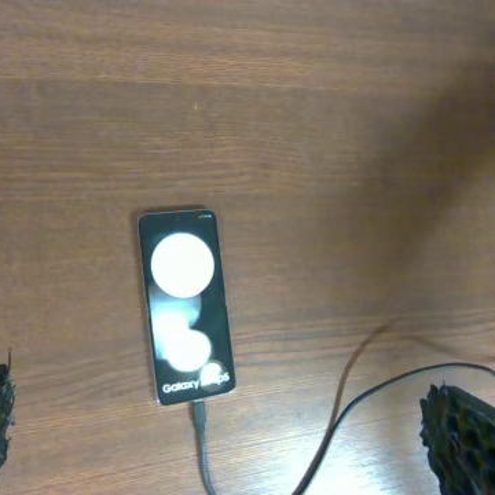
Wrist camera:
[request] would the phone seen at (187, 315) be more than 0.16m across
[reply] no
